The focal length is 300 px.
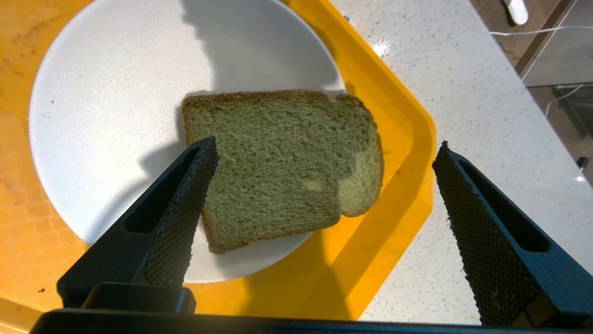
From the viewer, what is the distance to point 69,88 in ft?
0.547

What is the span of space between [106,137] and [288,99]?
4.53 inches

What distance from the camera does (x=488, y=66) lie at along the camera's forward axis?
0.302 m

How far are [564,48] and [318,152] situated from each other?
172.0 cm

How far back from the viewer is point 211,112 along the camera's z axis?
18.7 centimetres

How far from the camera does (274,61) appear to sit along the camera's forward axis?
20.9 cm

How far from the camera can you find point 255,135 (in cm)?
19.7

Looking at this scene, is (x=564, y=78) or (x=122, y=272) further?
(x=564, y=78)

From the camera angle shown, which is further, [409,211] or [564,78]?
[564,78]

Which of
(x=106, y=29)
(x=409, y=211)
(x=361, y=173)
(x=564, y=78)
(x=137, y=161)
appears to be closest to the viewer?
(x=106, y=29)

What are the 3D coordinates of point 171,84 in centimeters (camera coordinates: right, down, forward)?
(-8.1, -5.3, 19.0)

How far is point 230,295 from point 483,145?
29.3 cm

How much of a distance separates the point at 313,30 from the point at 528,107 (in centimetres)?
27.2

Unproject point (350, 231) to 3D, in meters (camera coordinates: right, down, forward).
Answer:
(0.047, 0.059, 0.276)

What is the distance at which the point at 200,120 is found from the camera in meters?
0.186

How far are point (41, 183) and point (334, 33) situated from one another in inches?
8.41

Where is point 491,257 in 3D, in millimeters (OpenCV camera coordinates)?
(56, 26, 87)

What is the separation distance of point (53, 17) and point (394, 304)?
14.29 inches

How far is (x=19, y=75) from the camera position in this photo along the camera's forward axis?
170 millimetres

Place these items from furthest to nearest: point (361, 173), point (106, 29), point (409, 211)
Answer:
point (409, 211), point (361, 173), point (106, 29)

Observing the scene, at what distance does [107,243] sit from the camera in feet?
0.237

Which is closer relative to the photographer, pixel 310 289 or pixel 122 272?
pixel 122 272

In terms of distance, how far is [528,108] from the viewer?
1.097 ft
